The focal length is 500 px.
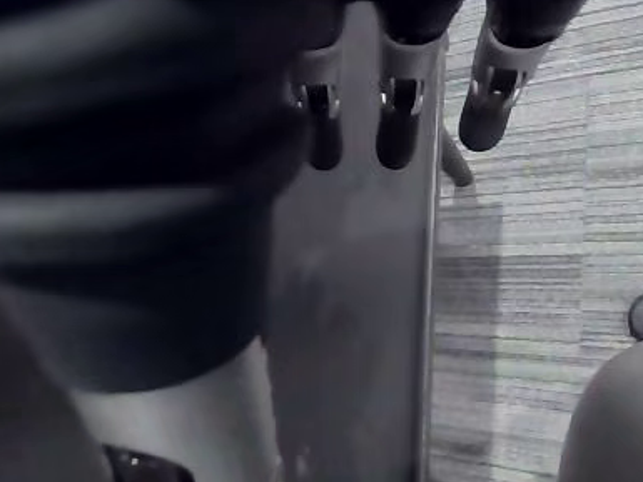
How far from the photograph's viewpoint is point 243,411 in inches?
2.54

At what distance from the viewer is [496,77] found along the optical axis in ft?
0.435

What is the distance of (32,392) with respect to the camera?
108 millimetres

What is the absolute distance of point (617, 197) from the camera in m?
0.558

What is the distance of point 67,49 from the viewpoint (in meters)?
0.044

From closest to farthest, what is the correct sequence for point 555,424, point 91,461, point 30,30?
point 30,30, point 91,461, point 555,424

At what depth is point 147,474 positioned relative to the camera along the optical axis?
0.061 metres

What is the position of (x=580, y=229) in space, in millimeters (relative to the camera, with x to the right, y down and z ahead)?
(288, -12, 568)

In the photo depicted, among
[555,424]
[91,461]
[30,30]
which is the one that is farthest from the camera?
[555,424]

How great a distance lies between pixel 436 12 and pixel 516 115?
59.8 centimetres

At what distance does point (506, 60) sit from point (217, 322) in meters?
0.100

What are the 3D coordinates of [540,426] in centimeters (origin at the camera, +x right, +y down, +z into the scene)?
(24.2, 20.6, 54.5)

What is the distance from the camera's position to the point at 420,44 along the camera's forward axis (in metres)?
0.117

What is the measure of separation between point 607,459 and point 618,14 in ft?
2.065

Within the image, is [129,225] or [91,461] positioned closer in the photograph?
[129,225]

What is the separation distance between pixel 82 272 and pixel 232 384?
0.022 metres

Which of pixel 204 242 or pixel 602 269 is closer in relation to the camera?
pixel 204 242

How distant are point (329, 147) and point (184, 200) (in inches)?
4.18

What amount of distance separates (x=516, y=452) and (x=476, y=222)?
273 millimetres

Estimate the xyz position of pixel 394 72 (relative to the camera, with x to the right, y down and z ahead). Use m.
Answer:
(0.019, -0.044, 0.138)

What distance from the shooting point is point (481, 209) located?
627 millimetres

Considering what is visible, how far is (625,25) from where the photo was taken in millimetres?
592

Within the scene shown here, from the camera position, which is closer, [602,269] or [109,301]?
[109,301]
